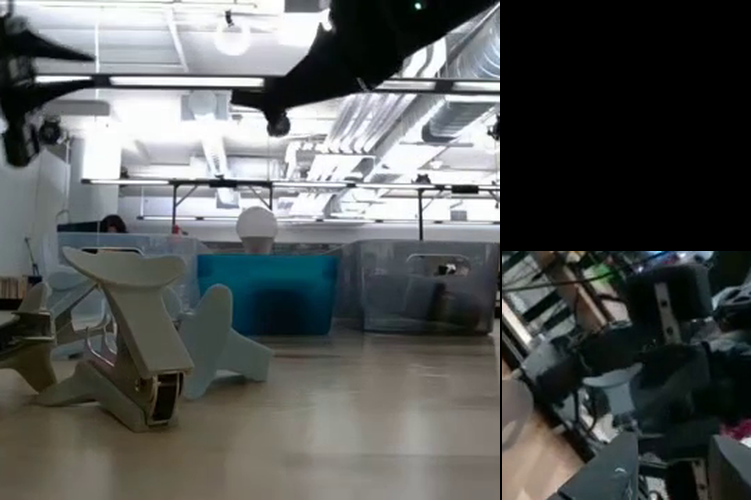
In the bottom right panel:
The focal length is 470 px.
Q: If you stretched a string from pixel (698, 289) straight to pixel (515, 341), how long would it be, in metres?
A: roughly 0.508m
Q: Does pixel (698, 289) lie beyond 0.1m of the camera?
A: Yes
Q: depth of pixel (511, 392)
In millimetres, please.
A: The depth is 511mm.
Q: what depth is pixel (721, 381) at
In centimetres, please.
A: It's roughly 34.1cm from the lens.
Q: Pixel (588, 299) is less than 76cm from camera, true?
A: No
